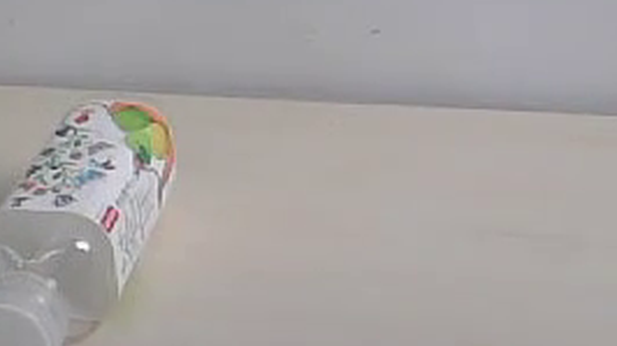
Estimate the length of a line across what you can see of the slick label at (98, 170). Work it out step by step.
True size: about 6.6 cm
Edges: (52, 136), (158, 215)
Size in pixels = sqrt((158 - 52)^2 + (215 - 136)^2) = 132 px
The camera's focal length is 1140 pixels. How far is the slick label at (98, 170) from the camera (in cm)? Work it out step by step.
Distance from the camera = focal length * true size / size in pixels = 1140 * 6.6 / 132 = 57.0 cm
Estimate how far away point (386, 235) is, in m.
0.581
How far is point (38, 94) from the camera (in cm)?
77.7
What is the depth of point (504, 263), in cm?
55.1
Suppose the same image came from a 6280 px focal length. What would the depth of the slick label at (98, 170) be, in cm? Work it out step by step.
Distance from the camera = focal length * true size / size in pixels = 6280 * 6.6 / 132 = 314.0 cm
